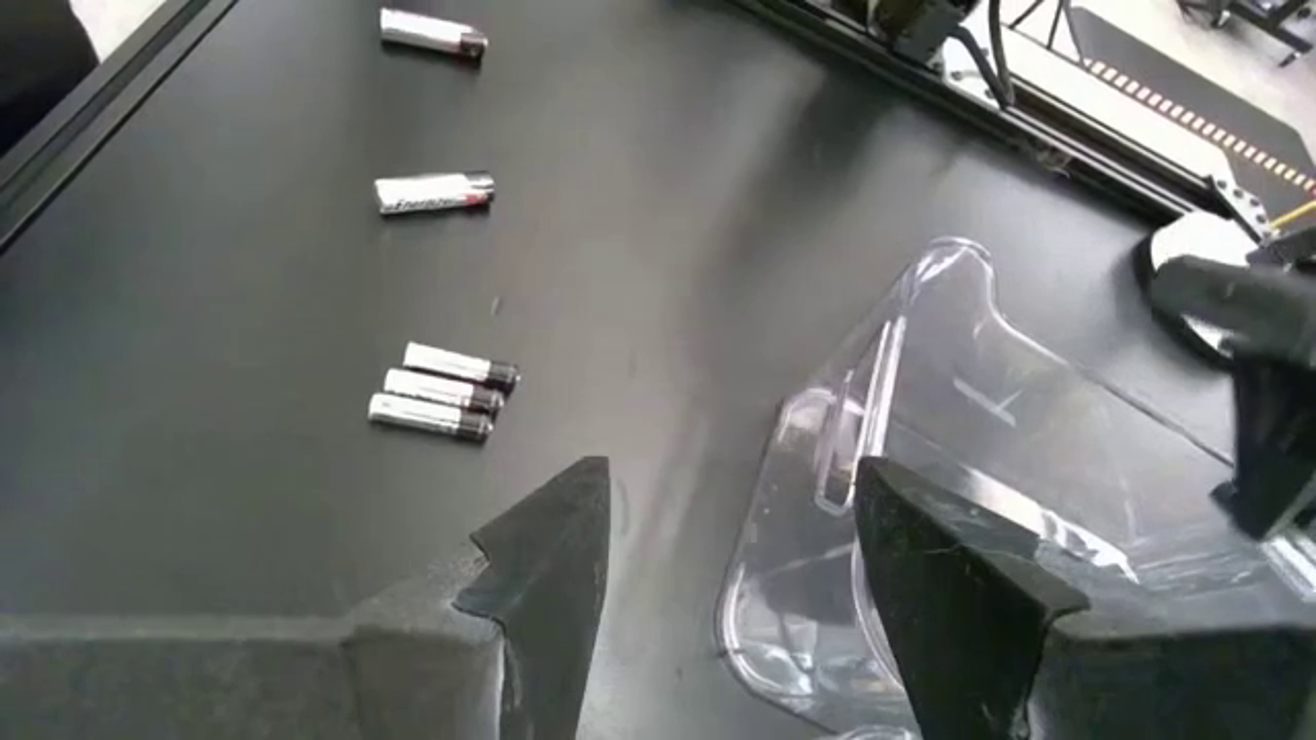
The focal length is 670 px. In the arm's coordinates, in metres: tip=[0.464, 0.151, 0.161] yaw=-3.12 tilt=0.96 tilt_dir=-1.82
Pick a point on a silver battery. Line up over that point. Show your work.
Silver battery: pixel (418, 194)
Going straight down, the gripper lands at: (537, 642)
Gap right in the image ≈ -0.075 m
Gap up in the image ≈ 0.178 m
Image right, in the arm's axes = (cos(yaw), sin(yaw)) = (cos(-3.12), sin(-3.12)) = (-1.000, -0.022)
Image up, in the arm's axes = (-sin(yaw), cos(yaw)) = (0.022, -1.000)
Move = gap right * image right + gap up * image up = -0.075 * (-1.000, -0.022) + 0.178 * (0.022, -1.000) = (0.079, -0.176) m
New position = tip + move = (0.464, 0.151) + (0.079, -0.176) = (0.543, -0.025) m
Length of the move = sqrt(0.079^2 + (-0.176)^2) = 0.193 m
Already lined up (within 0.02 m)? 0.193 >= 0.02, so no
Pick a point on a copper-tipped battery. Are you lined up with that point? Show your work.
Copper-tipped battery: pixel (408, 383)
Going straight down, the gripper lands at: (537, 642)
Gap right in the image ≈ -0.061 m
Gap up in the image ≈ 0.089 m
Image right, in the arm's axes = (cos(yaw), sin(yaw)) = (cos(-3.12), sin(-3.12)) = (-1.000, -0.022)
Image up, in the arm's axes = (-sin(yaw), cos(yaw)) = (0.022, -1.000)
Move = gap right * image right + gap up * image up = -0.061 * (-1.000, -0.022) + 0.089 * (0.022, -1.000) = (0.063, -0.088) m
New position = tip + move = (0.464, 0.151) + (0.063, -0.088) = (0.527, 0.063) m
Length of the move = sqrt(0.063^2 + (-0.088)^2) = 0.108 m
Lined up (within 0.02 m)? 0.108 >= 0.02, so no
